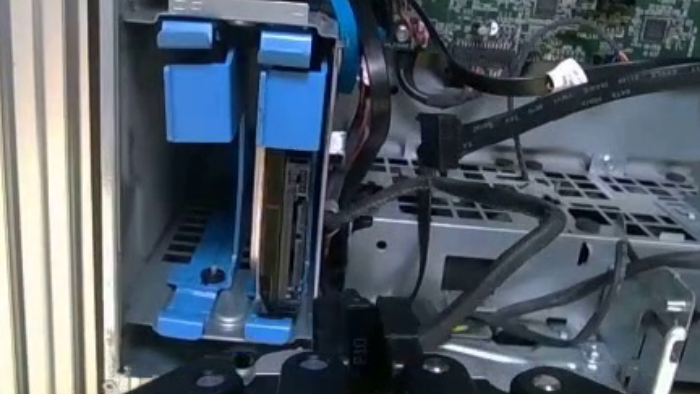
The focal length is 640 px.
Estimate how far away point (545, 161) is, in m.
0.360
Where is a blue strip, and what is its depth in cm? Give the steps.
Pixel: (284, 49)
Edge pixels: (260, 47), (310, 52)
Size in the image = sqrt((310 - 260)^2 + (52 - 47)^2) = 50 px
Physical size ≈ 1.5 cm
Distance = focal length * physical size / size in the image = 640 * 1.5 / 50 = 19.2 cm
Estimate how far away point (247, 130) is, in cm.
23.0
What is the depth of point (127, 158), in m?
0.224
